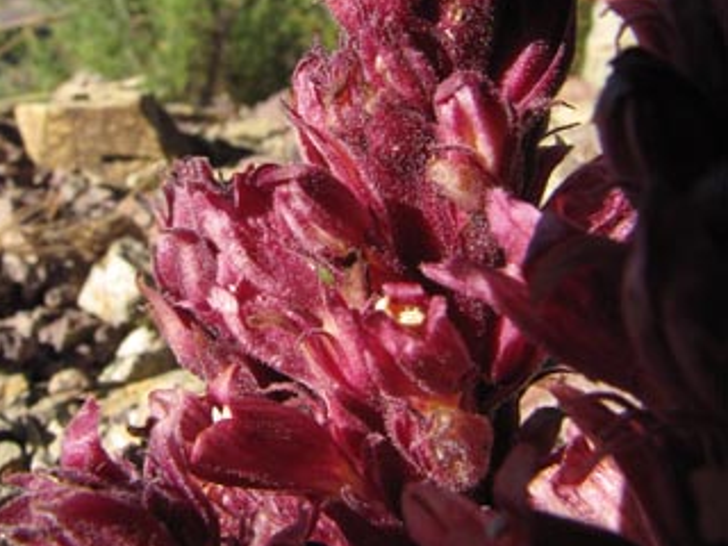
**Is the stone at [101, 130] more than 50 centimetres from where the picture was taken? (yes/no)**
Yes

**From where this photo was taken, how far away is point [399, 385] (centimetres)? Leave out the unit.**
49.7

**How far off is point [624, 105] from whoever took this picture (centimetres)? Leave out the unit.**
44.1

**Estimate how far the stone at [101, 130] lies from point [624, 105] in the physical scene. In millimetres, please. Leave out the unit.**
581

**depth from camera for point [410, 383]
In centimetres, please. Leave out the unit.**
49.6

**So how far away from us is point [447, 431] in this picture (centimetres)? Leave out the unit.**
49.6

